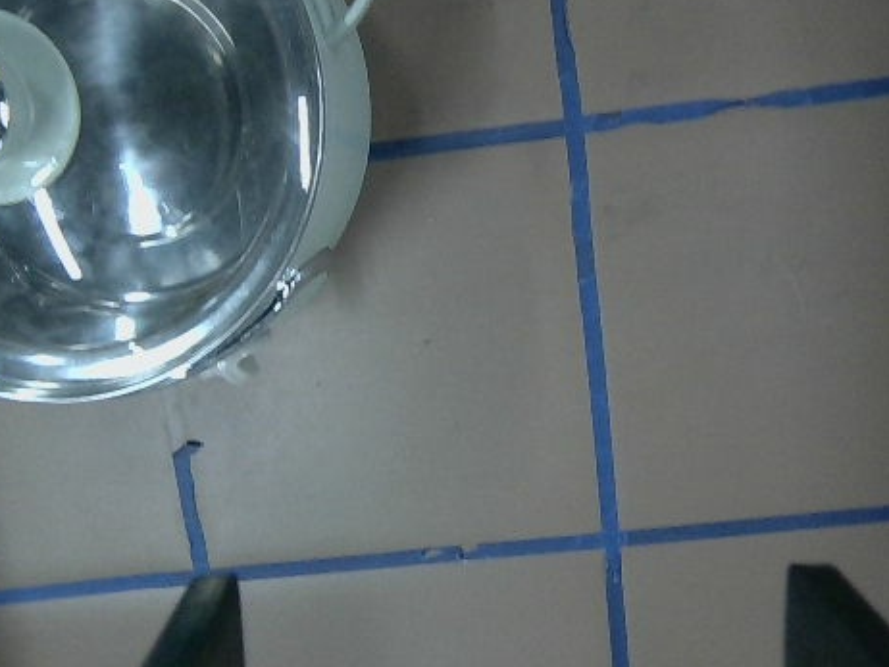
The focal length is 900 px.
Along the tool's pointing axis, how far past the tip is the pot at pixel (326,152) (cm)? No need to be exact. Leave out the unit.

21

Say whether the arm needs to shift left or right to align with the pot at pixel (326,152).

left

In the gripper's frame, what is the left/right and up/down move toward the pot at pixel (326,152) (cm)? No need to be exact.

left 6; up 8

